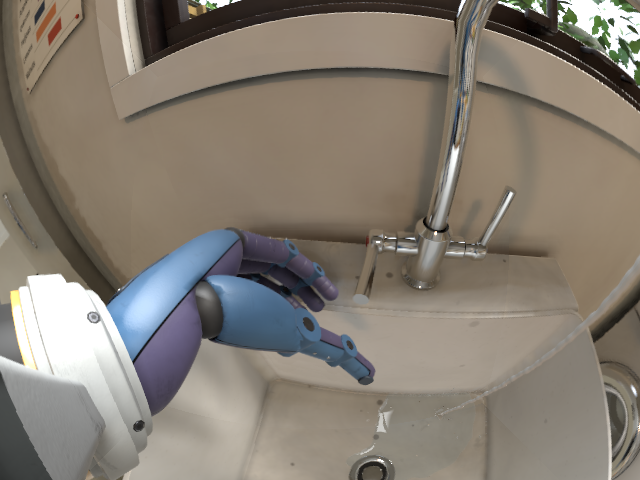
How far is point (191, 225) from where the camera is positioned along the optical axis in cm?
41.6

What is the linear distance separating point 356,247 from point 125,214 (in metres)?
0.530

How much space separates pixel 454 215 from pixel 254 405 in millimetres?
499

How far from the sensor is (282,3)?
194mm

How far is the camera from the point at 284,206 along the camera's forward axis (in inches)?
13.63

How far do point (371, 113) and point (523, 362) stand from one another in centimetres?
48.1

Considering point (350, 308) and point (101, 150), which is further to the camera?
point (101, 150)

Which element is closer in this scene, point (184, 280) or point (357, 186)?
point (184, 280)

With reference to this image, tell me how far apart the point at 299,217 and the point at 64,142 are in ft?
2.110

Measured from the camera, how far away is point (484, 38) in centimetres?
13.5

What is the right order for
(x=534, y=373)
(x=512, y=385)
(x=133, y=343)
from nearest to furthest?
(x=133, y=343) < (x=534, y=373) < (x=512, y=385)

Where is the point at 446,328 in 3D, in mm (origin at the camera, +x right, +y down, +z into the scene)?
(153, 107, 251)

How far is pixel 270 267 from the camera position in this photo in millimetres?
193

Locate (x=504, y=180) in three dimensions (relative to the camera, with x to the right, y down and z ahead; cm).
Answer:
(24.1, -7.8, 24.4)

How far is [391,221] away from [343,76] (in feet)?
0.659

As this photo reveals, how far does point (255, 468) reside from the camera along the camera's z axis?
319mm

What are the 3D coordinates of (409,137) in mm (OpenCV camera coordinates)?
(102, -116, 244)

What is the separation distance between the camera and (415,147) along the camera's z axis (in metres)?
0.250

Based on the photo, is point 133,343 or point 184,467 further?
point 184,467

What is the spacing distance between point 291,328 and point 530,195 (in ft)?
1.161

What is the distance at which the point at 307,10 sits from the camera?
17.8 centimetres

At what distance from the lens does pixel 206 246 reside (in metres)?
0.098

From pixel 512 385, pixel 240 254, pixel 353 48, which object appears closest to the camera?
pixel 240 254
